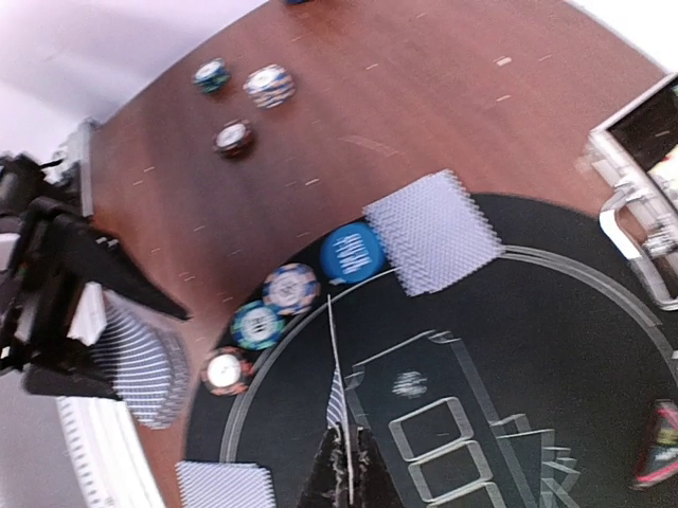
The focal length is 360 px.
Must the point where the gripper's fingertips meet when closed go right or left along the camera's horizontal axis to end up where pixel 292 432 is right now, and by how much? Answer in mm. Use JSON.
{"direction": "left", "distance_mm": 41}

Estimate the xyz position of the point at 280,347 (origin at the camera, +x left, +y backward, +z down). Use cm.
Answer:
(5.1, -27.7, 7.7)

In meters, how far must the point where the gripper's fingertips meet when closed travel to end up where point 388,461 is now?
0.168

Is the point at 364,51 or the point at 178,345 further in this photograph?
the point at 364,51

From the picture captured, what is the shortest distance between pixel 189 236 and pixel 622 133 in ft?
1.362

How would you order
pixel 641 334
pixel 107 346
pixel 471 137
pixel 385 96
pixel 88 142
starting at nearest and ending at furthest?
pixel 107 346
pixel 641 334
pixel 471 137
pixel 385 96
pixel 88 142

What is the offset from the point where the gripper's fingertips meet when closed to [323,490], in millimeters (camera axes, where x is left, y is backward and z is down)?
(6, 30, -6)

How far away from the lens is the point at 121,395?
0.154 metres

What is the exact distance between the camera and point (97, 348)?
0.177m

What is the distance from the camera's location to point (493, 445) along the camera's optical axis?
211mm

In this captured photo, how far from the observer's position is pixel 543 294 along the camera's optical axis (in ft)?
0.772

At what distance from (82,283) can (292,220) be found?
18.4 centimetres

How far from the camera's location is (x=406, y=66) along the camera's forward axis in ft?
1.129

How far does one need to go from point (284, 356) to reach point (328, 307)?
53 millimetres

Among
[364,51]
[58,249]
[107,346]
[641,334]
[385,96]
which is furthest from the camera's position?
[364,51]

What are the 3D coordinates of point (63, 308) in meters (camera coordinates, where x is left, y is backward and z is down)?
(0.169, -0.168, 0.035)

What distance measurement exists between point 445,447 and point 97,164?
57.0cm

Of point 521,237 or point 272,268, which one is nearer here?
point 521,237

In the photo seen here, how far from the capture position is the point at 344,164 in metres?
0.320

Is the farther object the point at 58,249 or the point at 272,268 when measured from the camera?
the point at 272,268

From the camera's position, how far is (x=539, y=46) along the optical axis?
0.311 m

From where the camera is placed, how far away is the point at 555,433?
0.658 ft

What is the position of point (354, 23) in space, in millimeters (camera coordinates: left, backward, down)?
(-13, -391, -286)

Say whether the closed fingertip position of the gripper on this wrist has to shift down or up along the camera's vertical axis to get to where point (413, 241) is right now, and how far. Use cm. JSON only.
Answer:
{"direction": "up", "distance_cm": 6.2}

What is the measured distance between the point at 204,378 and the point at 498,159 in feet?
1.036

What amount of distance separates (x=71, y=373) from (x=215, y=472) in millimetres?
167

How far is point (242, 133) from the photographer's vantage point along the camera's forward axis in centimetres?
35.3
